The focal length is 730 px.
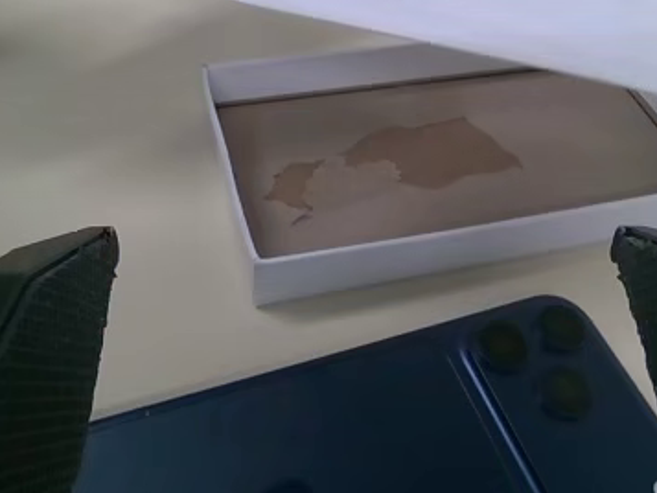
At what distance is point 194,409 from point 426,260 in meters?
0.08

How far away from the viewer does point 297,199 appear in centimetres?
23.5

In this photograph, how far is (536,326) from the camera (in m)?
0.20

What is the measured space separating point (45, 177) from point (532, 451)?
17.3cm

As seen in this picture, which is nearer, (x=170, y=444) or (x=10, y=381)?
(x=10, y=381)

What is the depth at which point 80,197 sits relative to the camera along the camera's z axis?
9.23 inches

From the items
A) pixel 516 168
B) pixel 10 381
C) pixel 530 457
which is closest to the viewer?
pixel 10 381

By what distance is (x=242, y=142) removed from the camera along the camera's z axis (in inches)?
9.87

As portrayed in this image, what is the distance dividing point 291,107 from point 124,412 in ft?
0.42

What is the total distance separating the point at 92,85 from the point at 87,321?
202 mm

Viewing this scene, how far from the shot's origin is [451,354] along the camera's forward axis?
198 millimetres

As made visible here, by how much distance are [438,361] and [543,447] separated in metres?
0.03

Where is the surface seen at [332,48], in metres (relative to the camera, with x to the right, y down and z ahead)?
(0.001, -0.079, 0.286)

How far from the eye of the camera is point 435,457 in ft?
0.59

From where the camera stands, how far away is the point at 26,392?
0.07 metres

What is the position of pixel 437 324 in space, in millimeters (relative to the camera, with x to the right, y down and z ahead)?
(30, 21, 204)

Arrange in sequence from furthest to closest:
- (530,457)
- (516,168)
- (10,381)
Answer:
(516,168)
(530,457)
(10,381)

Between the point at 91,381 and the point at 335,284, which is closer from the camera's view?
the point at 91,381

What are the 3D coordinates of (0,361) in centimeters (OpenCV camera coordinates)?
(-3.0, 1.0, 6.5)

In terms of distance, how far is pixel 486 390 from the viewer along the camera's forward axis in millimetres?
192

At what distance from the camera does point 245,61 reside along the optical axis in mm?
261

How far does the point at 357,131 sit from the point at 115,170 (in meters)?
0.09

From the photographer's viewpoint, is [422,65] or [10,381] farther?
[422,65]
